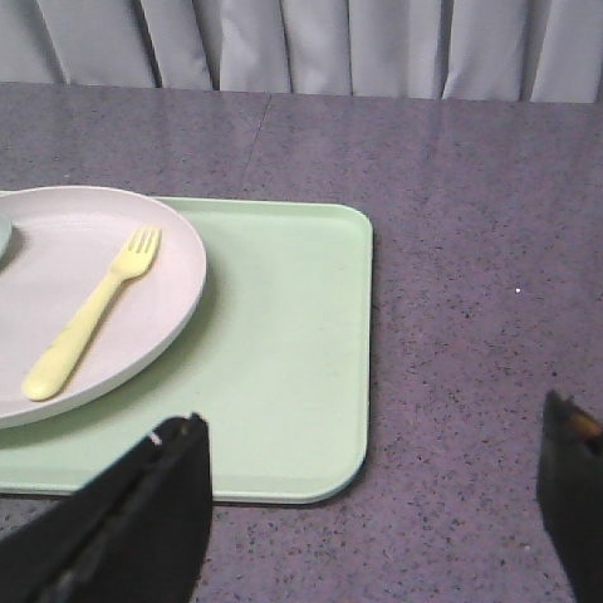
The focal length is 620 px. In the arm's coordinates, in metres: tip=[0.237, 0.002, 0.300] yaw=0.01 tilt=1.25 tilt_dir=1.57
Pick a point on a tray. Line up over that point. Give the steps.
Tray: at (269, 358)
Where the gripper would land: below the image
Error right in the image: about -0.062 m
Error up in the image: about 0.206 m
Image right, in the arm's axes = (cos(yaw), sin(yaw)) = (cos(0.01), sin(0.01)) = (1.000, 0.010)
Image up, in the arm's axes = (-sin(yaw), cos(yaw)) = (-0.010, 1.000)
Move = error right * image right + error up * image up = -0.062 * (1.000, 0.010) + 0.206 * (-0.010, 1.000) = (-0.064, 0.205) m
Goal = tip + move = (0.237, 0.002) + (-0.064, 0.205) = (0.173, 0.207) m
Length of the move = sqrt((-0.064)^2 + 0.205^2) = 0.215 m
Lined up before the move (within 0.02 m)? 0.215 >= 0.02, so no
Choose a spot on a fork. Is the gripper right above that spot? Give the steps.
Fork: at (52, 371)
Where the gripper would land: below the image
Error right in the image: about -0.191 m
Error up in the image: about 0.192 m
Image right, in the arm's axes = (cos(yaw), sin(yaw)) = (cos(0.01), sin(0.01)) = (1.000, 0.010)
Image up, in the arm's axes = (-sin(yaw), cos(yaw)) = (-0.010, 1.000)
Move = error right * image right + error up * image up = -0.191 * (1.000, 0.010) + 0.192 * (-0.010, 1.000) = (-0.193, 0.190) m
Goal = tip + move = (0.237, 0.002) + (-0.193, 0.190) = (0.044, 0.192) m
Length of the move = sqrt((-0.193)^2 + 0.190^2) = 0.271 m
Lined up (within 0.02 m)? 0.271 >= 0.02, so no
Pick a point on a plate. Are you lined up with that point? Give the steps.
Plate: at (70, 229)
Where the gripper would land: below the image
Error right in the image: about -0.229 m
Error up in the image: about 0.336 m
Image right, in the arm's axes = (cos(yaw), sin(yaw)) = (cos(0.01), sin(0.01)) = (1.000, 0.010)
Image up, in the arm's axes = (-sin(yaw), cos(yaw)) = (-0.010, 1.000)
Move = error right * image right + error up * image up = -0.229 * (1.000, 0.010) + 0.336 * (-0.010, 1.000) = (-0.232, 0.334) m
Goal = tip + move = (0.237, 0.002) + (-0.232, 0.334) = (0.005, 0.336) m
Length of the move = sqrt((-0.232)^2 + 0.334^2) = 0.407 m
Lined up (within 0.02 m)? 0.407 >= 0.02, so no
